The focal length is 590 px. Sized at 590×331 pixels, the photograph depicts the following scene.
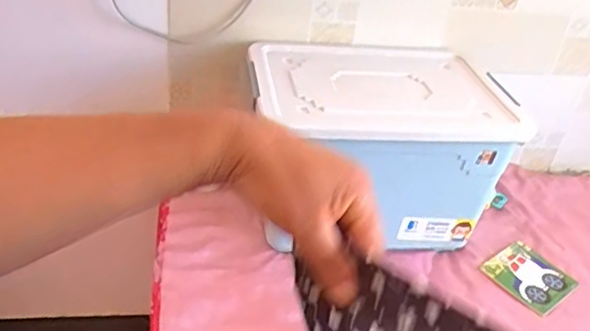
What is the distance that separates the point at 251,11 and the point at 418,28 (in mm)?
374

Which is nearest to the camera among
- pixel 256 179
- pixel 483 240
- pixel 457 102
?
pixel 256 179

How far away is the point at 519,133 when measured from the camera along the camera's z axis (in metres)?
1.064

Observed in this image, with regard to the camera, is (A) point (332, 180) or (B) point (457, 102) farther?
(B) point (457, 102)

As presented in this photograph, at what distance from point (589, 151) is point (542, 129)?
163 millimetres

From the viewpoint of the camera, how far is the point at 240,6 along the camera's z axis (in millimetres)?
1215

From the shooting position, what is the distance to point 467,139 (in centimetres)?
105.4

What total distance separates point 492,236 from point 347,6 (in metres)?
0.582

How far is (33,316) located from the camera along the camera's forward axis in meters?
1.569

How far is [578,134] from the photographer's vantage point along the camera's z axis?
1505 millimetres

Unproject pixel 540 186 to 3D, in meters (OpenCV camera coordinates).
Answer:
(0.612, 0.052, 1.474)

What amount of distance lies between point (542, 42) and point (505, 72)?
0.350ft

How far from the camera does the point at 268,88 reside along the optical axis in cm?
105.4

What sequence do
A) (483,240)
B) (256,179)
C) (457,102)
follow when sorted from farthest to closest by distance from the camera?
(483,240), (457,102), (256,179)

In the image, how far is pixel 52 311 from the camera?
156.7 cm

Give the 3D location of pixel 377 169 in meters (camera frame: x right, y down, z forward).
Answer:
(0.145, 0.006, 1.040)

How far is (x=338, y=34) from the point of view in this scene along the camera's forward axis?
1288mm

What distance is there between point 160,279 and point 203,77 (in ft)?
1.449

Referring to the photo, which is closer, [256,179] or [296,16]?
[256,179]

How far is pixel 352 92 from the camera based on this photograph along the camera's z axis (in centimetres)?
112.6

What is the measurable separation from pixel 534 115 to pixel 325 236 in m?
1.280

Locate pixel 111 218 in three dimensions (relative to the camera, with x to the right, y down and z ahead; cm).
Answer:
(-10.2, 3.0, 33.0)
